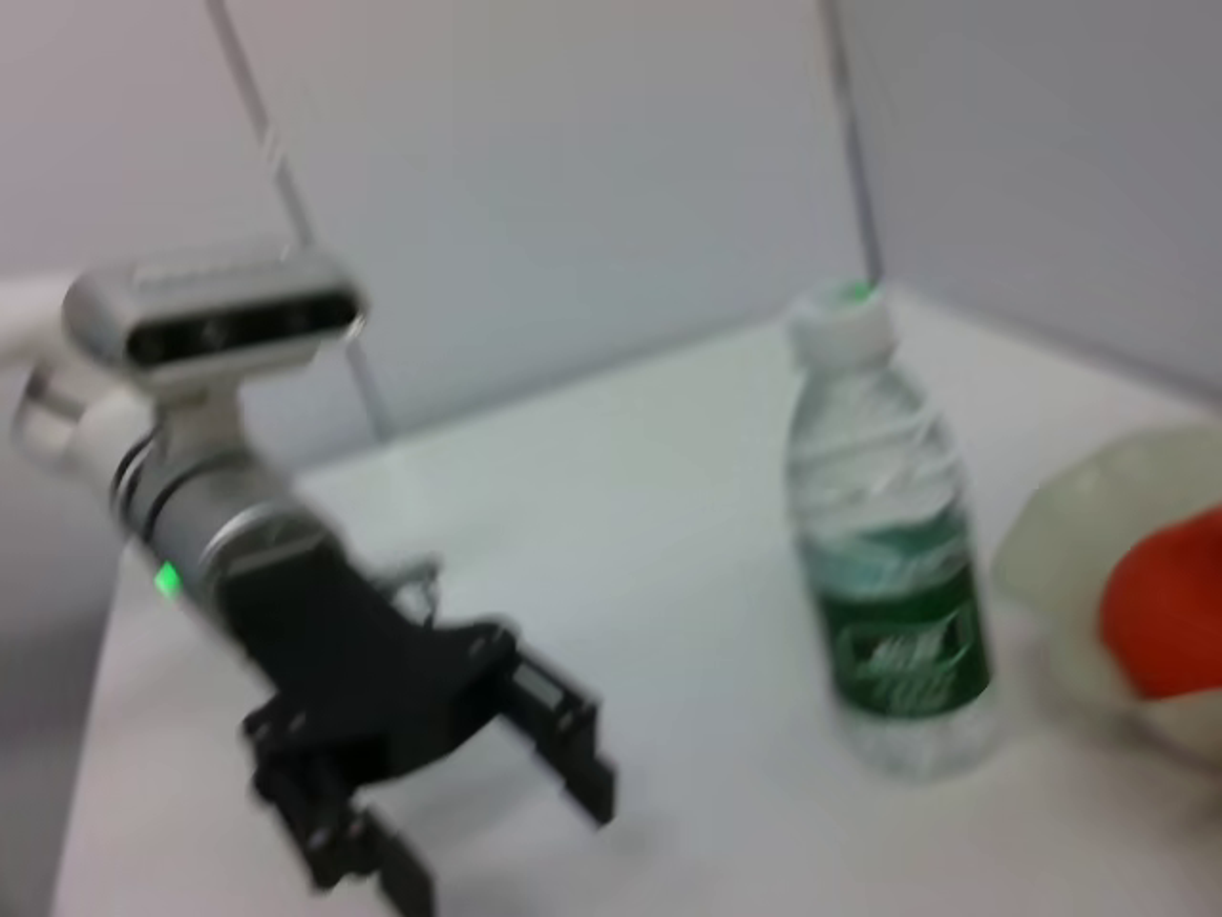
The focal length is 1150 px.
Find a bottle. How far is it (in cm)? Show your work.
Pixel: (875, 472)
Edges: (796, 544), (968, 519)
Apparent size = √((968 - 796)² + (544 - 519)²) = 174 px
Physical size ≈ 5.6 cm
Depth = focal length · physical size / apparent size = 1150 · 5.6 / 174 = 37.0 cm
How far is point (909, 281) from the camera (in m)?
0.869
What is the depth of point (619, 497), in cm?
67.9
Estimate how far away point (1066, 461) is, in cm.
59.6
